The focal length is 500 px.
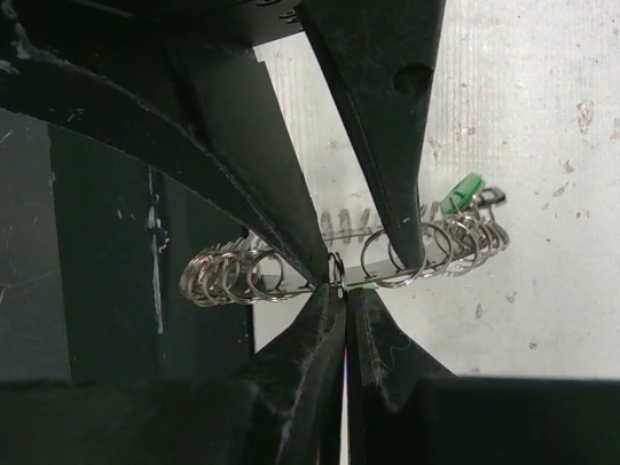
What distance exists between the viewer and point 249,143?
120 mm

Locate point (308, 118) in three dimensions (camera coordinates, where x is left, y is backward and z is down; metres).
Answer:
(0.000, -0.334, -0.076)

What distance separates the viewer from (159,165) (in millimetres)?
111

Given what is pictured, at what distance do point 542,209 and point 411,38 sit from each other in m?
0.274

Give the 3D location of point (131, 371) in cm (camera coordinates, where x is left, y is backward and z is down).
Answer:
(12.8, -37.2, 10.1)

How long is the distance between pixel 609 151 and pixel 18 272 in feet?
1.371

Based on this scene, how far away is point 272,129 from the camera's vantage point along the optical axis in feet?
0.447

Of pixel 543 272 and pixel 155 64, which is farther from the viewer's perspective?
pixel 543 272

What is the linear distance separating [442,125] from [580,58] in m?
0.098

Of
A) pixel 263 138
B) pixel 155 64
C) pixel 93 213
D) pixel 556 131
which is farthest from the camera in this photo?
pixel 93 213

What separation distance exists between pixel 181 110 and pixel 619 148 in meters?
0.310

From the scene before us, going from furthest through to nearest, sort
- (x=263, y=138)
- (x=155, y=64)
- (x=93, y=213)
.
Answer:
(x=93, y=213) → (x=263, y=138) → (x=155, y=64)

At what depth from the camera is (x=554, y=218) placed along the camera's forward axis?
1.045 feet

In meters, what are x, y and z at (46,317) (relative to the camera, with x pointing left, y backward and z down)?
(0.190, -0.377, 0.062)

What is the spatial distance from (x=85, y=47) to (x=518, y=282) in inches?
12.17

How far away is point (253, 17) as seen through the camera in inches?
4.83

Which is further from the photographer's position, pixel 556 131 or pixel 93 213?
pixel 93 213

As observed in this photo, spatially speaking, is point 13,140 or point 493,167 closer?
point 493,167

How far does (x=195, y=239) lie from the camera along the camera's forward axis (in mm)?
354

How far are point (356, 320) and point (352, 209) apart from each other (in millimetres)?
230

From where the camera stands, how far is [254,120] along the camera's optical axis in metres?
0.126

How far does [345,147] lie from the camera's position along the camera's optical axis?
33.2 cm

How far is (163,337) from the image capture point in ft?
1.200
